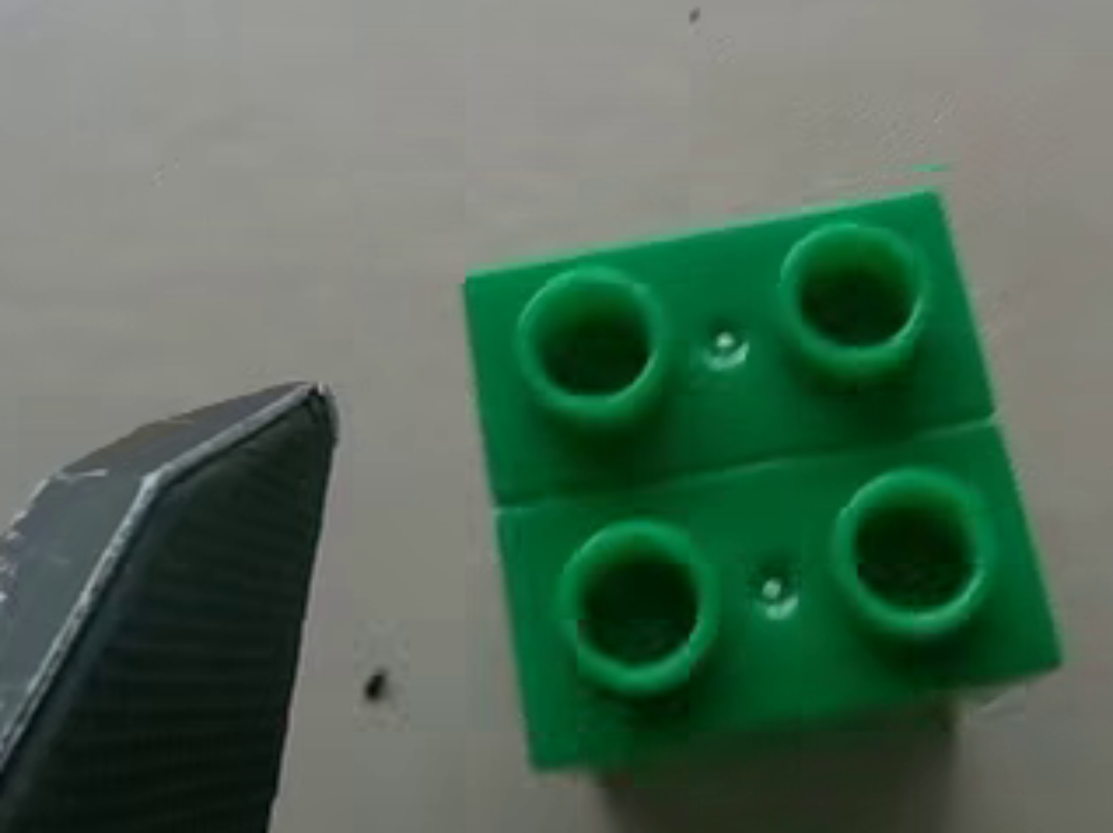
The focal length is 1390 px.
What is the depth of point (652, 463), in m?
0.090
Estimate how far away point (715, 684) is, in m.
0.086
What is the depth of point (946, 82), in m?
0.139
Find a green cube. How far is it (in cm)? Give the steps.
Position in the image: (764, 530)
Endpoints: (500, 527), (999, 436)
Size in the image = √((999 − 500)² + (527 − 436)²) = 507 px
Actual size ≈ 3.3 cm
Depth = focal length × actual size / size in the image = 1390 × 3.3 / 507 = 9.0 cm
